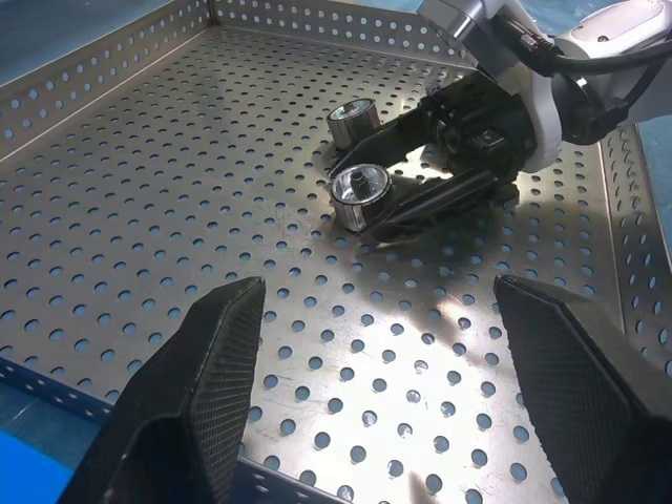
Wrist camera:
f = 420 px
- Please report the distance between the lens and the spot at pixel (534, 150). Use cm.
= 21.4
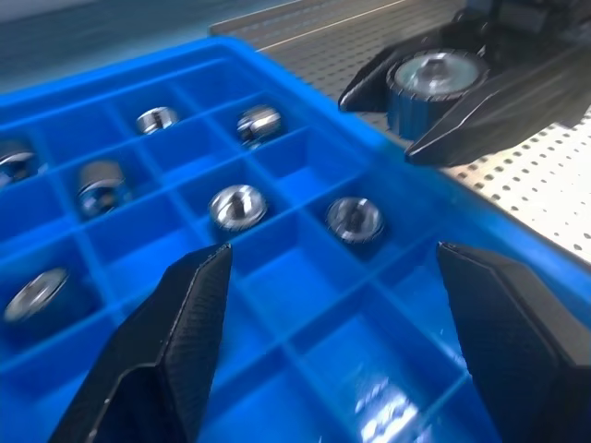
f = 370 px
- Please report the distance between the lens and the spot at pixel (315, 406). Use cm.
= 15.5
